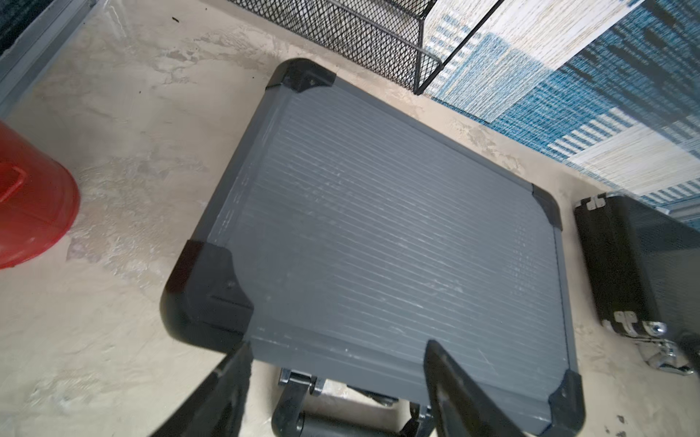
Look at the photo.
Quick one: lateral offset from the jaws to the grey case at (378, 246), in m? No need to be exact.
Looks like 0.03 m right.
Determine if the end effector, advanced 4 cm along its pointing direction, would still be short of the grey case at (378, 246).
yes
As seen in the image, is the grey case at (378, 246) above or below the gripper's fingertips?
The grey case at (378, 246) appears above the gripper's fingertips in the image.
